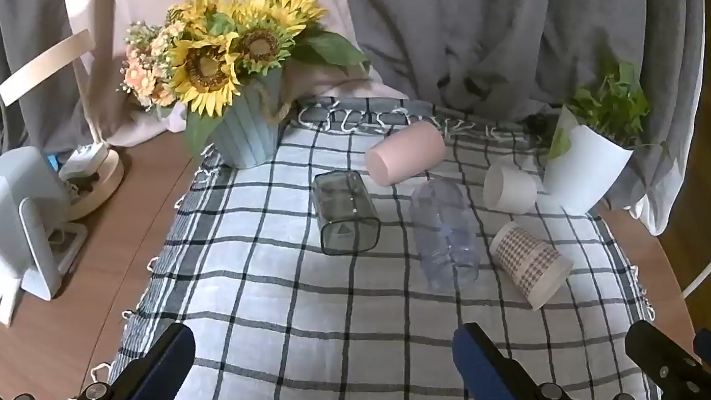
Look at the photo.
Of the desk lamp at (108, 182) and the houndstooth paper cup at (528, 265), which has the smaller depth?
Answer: the houndstooth paper cup
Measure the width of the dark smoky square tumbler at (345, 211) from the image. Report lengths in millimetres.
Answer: around 63 millimetres
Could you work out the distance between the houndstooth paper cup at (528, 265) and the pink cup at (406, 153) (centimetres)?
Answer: around 22.0 centimetres
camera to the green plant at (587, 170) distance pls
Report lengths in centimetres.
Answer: around 33.6 centimetres
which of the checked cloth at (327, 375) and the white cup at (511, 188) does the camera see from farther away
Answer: the white cup
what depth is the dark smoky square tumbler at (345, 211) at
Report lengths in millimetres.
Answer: around 332 millimetres
